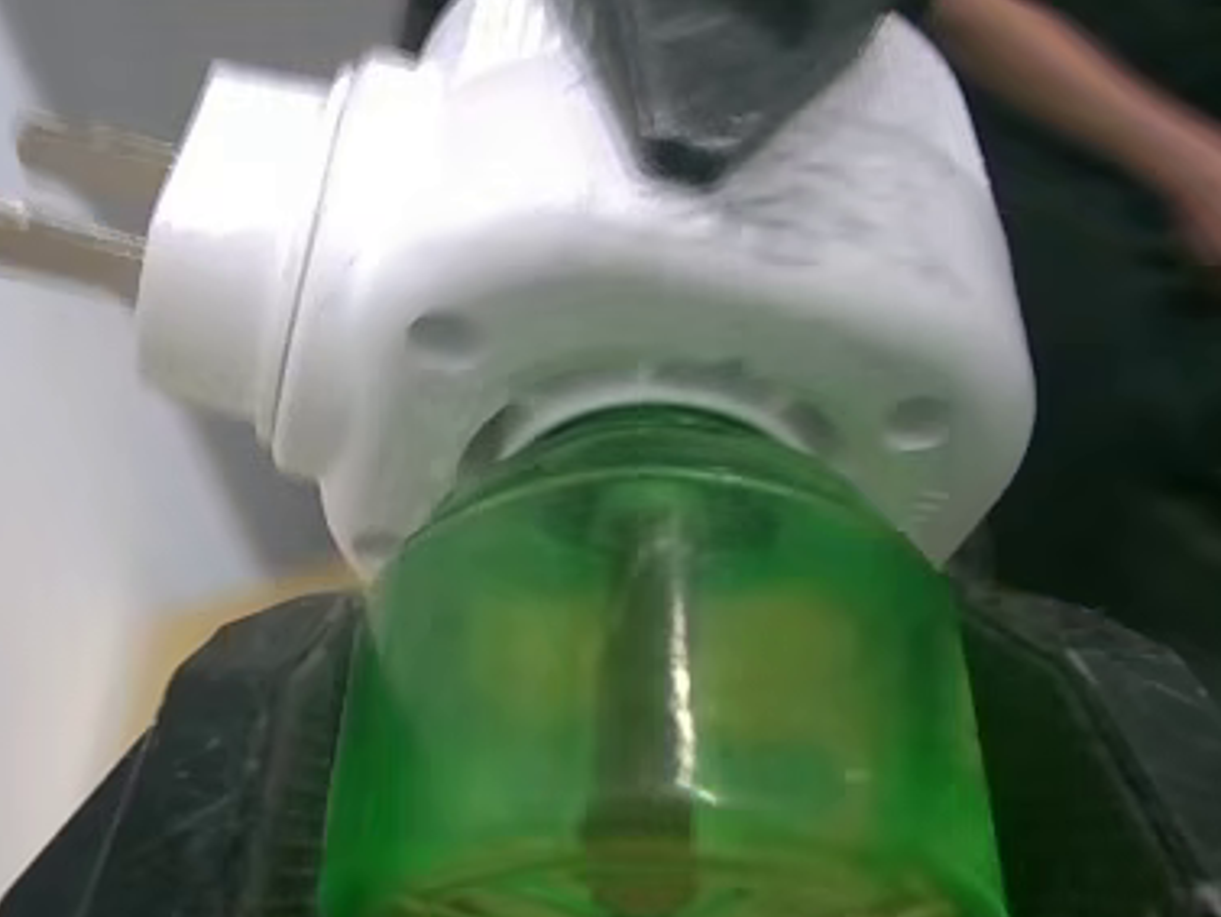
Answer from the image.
Stitching this image onto the left end of a panorama, would the white cap located at (228, 234) sit nearer the stitch line than the far edge?

no

If this photo were rotated 90 degrees clockwise, would the white cap located at (228, 234) end up below or above the green bottle located at (659, 814)?

above

